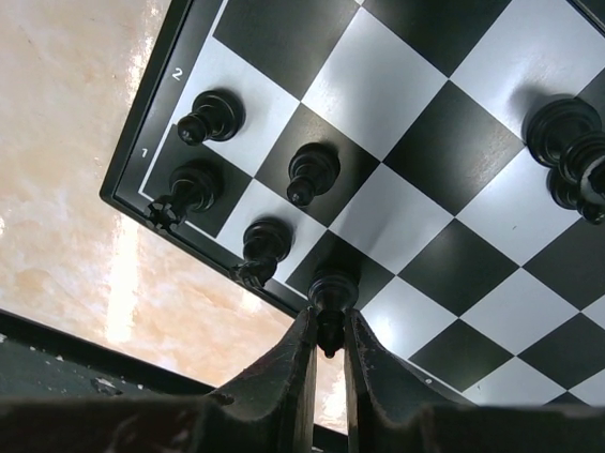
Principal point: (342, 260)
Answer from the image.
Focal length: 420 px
### Give the 3D coordinates of the black pawn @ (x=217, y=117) relative to the camera origin, in meters, with the axis convention x right, y down, z forward.
-0.038, -0.043, 0.126

